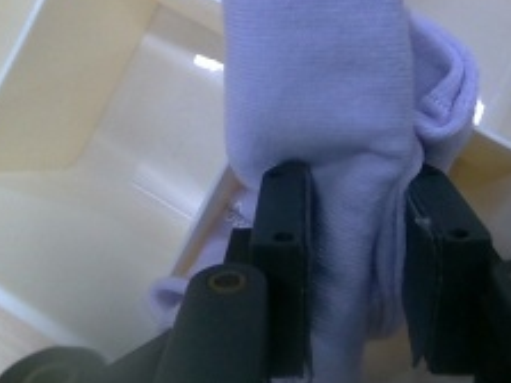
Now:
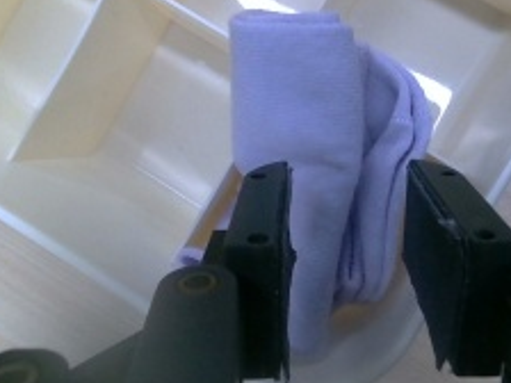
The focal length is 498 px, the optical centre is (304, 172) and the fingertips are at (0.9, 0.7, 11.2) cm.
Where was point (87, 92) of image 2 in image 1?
[54, 87]
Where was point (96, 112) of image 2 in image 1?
[71, 114]
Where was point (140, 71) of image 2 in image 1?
[124, 65]
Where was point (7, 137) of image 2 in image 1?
out of view
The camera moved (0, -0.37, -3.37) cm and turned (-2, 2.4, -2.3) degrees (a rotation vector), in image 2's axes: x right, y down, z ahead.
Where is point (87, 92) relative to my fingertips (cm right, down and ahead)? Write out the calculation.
Match in image 1: (54, 87)
Lens distortion: small
With the camera's turn undone = (54, 87) rotated by (2, -2.4, 2.3) degrees = (30, 56)
Shift in x = 30 - 87 = -57 px
Pixels from centre = 30 - 304 = -274 px
Depth = (focal length * move right - pixels from centre * move ahead) / shift = (498 * 0 - (-274) * (-3.37)) / (-57) = (0 - 923.38) / (-57) = -923.38 / (-57) = 16.2 cm
Right of the camera = (x - centre x) * depth / focal length = (87 - 304) * 16.2 / 498 = -7.1 cm
Down from the camera = (y - centre y) * depth / focal length = (92 - 172) * 16.2 / 498 = -2.6 cm
From the fingertips = (right, down, depth) - fingertips = (-7.1, -2.6, 16.2) - (0.9, 0.7, 11.2) = (-8.0, -3.3, 5.0) cm
Between the fingers? no
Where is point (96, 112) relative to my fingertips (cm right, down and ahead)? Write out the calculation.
Match in image 1: (71, 114)
Lens distortion: small
With the camera's turn undone = (71, 114) rotated by (2, -2.4, 2.3) degrees = (47, 85)
Shift in x = 47 - 96 = -49 px
Pixels from centre = 47 - 304 = -257 px
Depth = (focal length * move right - pixels from centre * move ahead) / shift = (498 * 0 - (-257) * (-3.37)) / (-49) = (0 - 866.09) / (-49) = -866.09 / (-49) = 17.7 cm
Right of the camera = (x - centre x) * depth / focal length = (96 - 304) * 17.7 / 498 = -7.4 cm
Down from the camera = (y - centre y) * depth / focal length = (112 - 172) * 17.7 / 498 = -2.1 cm
From the fingertips = (right, down, depth) - fingertips = (-7.4, -2.1, 17.7) - (0.9, 0.7, 11.2) = (-8.3, -2.8, 6.5) cm
Between the fingers? no
